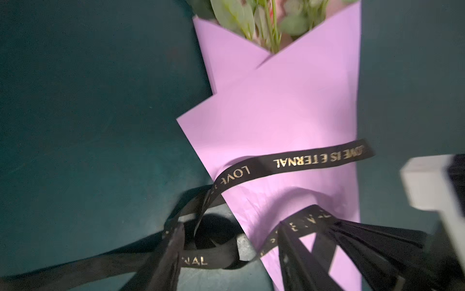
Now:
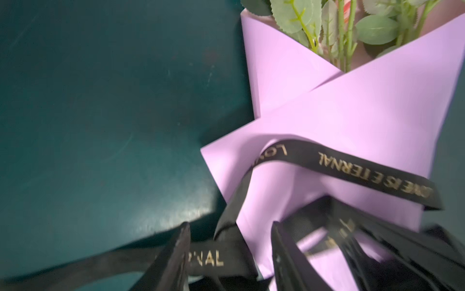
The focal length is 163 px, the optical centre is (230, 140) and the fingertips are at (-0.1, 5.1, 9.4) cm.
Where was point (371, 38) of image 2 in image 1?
[292, 30]
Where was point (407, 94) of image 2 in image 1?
[321, 65]
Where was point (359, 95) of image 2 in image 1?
[287, 69]
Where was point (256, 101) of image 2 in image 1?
[212, 82]
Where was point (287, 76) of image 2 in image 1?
[233, 60]
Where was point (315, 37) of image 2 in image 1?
[250, 32]
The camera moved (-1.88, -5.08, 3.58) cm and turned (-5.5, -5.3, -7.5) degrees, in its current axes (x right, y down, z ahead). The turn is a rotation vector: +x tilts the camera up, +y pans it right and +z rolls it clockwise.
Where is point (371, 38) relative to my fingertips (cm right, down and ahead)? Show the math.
In image 1: (292, 30)
Lens distortion: small
With the camera's turn undone = (292, 30) rotated by (5.5, 5.3, 7.5) degrees = (332, 11)
Disparity in x = 332 - 371 = -39 px
Pixels from centre = 332 - 230 = 102 px
Depth = (focal length × move right - pixels from centre × move ahead) / disparity = (163 × (-1.88) - 102 × 3.58) / (-39) = (-306.44 - 365.16) / (-39) = -671.6 / (-39) = 17.2 cm
Right of the camera ≈ 14.9 cm
Down from the camera ≈ -10.1 cm
From the fingertips = (right, down, depth) - fingertips = (14.9, -10.1, 17.2) - (-0.1, 5.1, 9.4) = (15.0, -15.2, 7.8) cm
Would the fingertips close on that exact spot? no
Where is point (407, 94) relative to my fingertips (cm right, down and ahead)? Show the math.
In image 1: (321, 65)
Lens distortion: small
With the camera's turn undone = (321, 65) rotated by (5.5, 5.3, 7.5) degrees = (359, 55)
Disparity in x = 359 - 407 = -48 px
Pixels from centre = 359 - 230 = 129 px
Depth = (focal length × move right - pixels from centre × move ahead) / disparity = (163 × (-1.88) - 129 × 3.58) / (-48) = (-306.44 - 461.82) / (-48) = -768.26 / (-48) = 16.0 cm
Right of the camera ≈ 17.5 cm
Down from the camera ≈ -4.3 cm
From the fingertips = (right, down, depth) - fingertips = (17.5, -4.3, 16.0) - (-0.1, 5.1, 9.4) = (17.6, -9.4, 6.6) cm
Would the fingertips close on that exact spot? no
